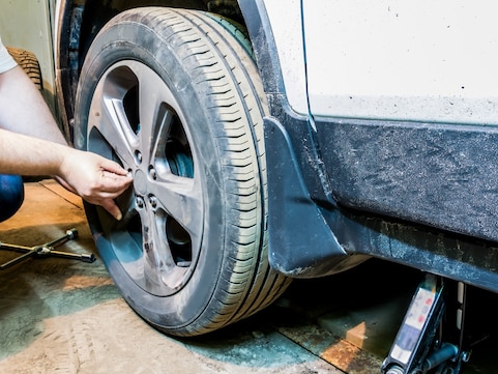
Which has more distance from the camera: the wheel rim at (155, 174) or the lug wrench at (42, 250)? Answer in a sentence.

The lug wrench lies farther out.

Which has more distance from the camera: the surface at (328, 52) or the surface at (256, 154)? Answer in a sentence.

The surface at (256, 154) lies farther out.

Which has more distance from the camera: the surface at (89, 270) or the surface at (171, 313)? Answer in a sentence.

The surface at (89, 270) lies farther out.

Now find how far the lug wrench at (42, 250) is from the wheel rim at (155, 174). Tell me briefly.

Roughly 69 centimetres.

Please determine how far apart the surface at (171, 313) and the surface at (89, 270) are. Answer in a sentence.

My estimate is 52 centimetres.

